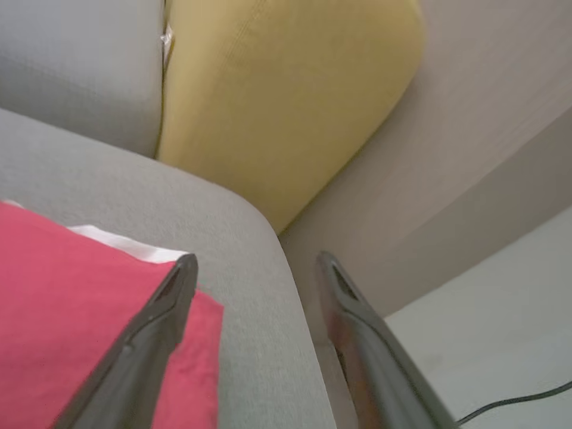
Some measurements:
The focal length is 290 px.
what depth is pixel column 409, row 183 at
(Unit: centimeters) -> 47.7 centimeters
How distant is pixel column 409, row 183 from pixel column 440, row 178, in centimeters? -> 4.5 centimeters
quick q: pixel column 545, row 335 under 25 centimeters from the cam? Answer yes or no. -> no
